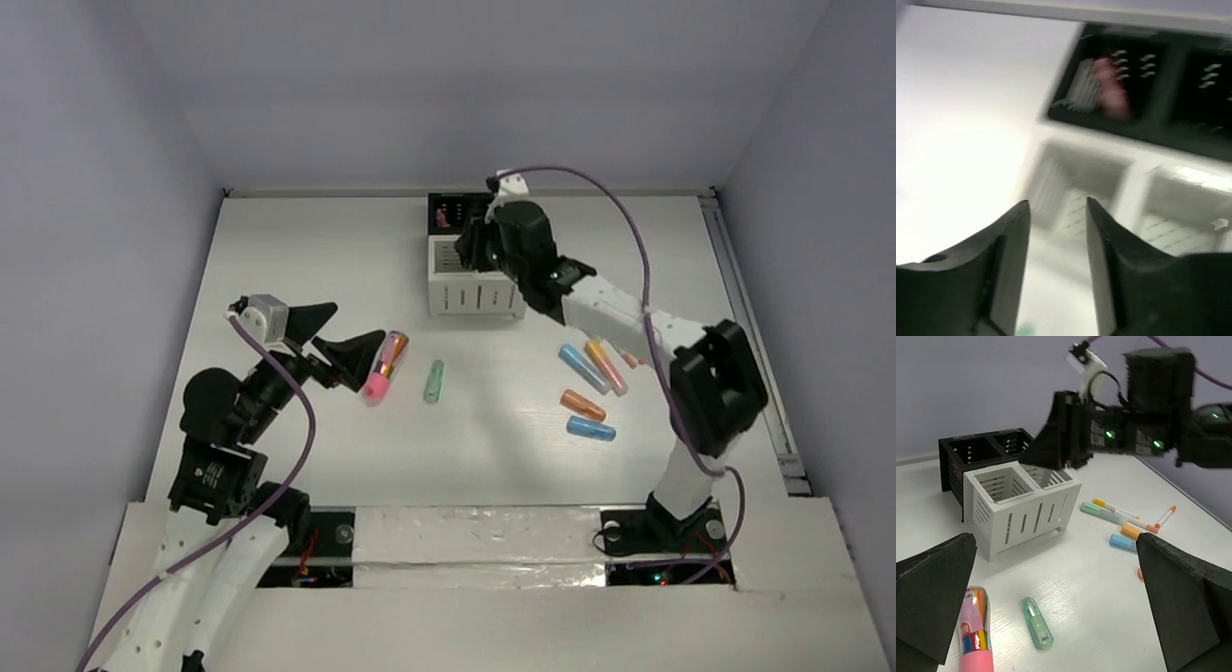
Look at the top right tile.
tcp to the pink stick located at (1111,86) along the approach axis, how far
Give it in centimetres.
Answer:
roughly 17.3 cm
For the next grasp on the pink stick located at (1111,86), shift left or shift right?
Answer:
right
